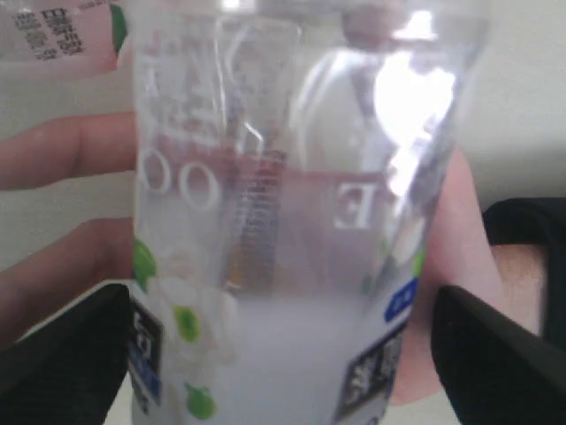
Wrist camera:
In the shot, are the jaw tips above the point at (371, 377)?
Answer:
Yes.
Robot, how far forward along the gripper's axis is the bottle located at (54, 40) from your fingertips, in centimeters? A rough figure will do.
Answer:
Roughly 2 centimeters ahead of the tips.
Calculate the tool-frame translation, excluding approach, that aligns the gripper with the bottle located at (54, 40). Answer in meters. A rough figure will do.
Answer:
You'd move 0.06 meters to the left and 0.07 meters up.
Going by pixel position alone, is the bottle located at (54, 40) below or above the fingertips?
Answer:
In the shot, the bottle located at (54, 40) is above the fingertips.
